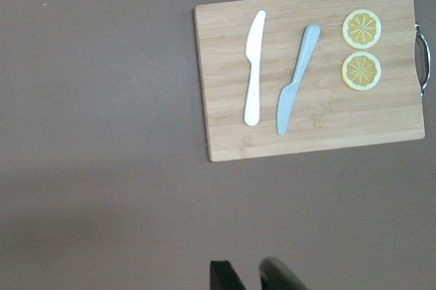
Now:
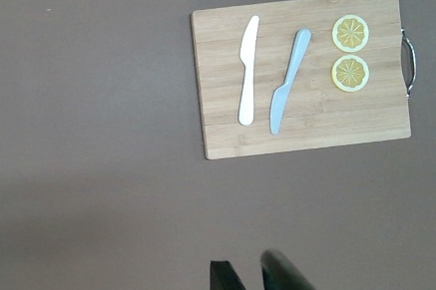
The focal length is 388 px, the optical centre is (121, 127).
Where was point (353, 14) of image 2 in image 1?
[365, 9]
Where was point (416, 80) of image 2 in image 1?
[430, 77]
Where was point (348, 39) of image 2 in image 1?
[359, 35]
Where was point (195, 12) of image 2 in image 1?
[198, 7]
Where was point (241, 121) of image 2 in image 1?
[247, 121]
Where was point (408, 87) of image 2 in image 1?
[422, 85]
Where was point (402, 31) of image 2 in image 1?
[416, 26]
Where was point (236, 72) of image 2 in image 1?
[242, 70]
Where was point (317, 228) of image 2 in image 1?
[326, 234]
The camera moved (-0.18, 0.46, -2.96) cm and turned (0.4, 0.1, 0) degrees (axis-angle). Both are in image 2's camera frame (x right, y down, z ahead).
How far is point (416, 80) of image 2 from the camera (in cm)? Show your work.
Match in image 1: (430, 77)
Lens distortion: too large to triangulate
Estimated depth ≈ 61.8 cm
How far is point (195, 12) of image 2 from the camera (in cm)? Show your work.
Match in image 1: (198, 7)
Lens distortion: small
Corrected for the turn = (198, 7) rotated by (-0.4, -0.1, 0) degrees = (197, 10)
Shift in x = 197 − 195 = 2 px, too small to triangulate
Estimated depth ≈ 60.8 cm
